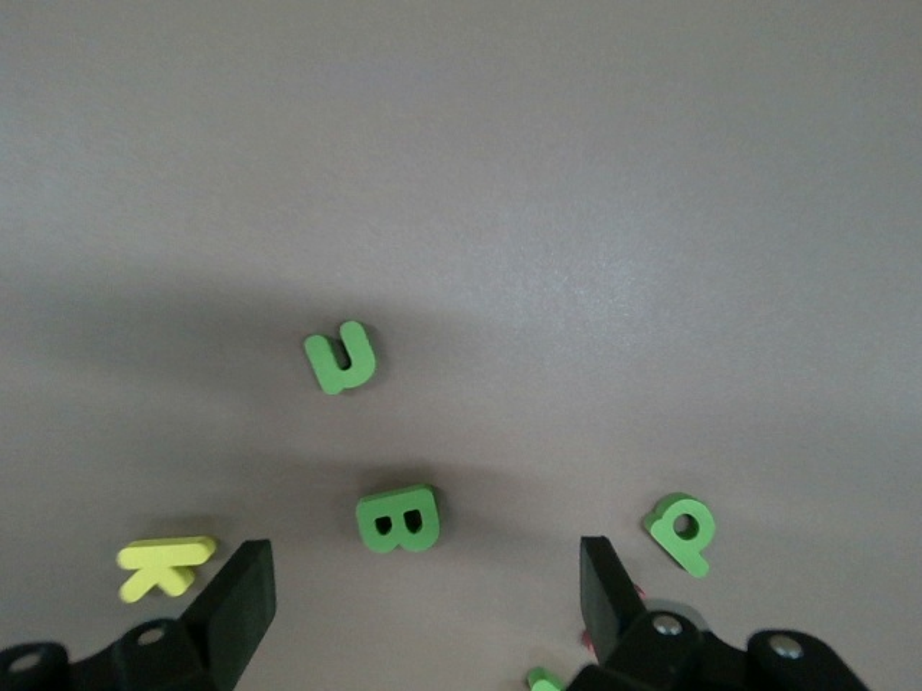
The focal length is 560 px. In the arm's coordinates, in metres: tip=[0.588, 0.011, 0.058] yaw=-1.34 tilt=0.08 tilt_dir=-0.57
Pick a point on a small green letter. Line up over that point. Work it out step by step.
Small green letter: pixel (683, 546)
Going straight down, the gripper lands at: (427, 490)
Error right in the picture ≈ 0.105 m
Error up in the picture ≈ -0.028 m
Picture right, in the arm's axes = (cos(yaw), sin(yaw)) = (cos(-1.34), sin(-1.34)) = (0.229, -0.973)
Picture up, in the arm's axes = (-sin(yaw), cos(yaw)) = (0.973, 0.229)
Move = error right · picture right + error up · picture up = 0.105 · (0.229, -0.973) + (-0.028) · (0.973, 0.229) = (-0.003, -0.109) m
Goal = tip + move = (0.588, 0.011) + (-0.003, -0.109) = (0.585, -0.098) m
Length of the move = √((-0.003)² + (-0.109)²) = 0.109 m
Lined up before moving (within 0.02 m)? 0.109 ≥ 0.02, so no
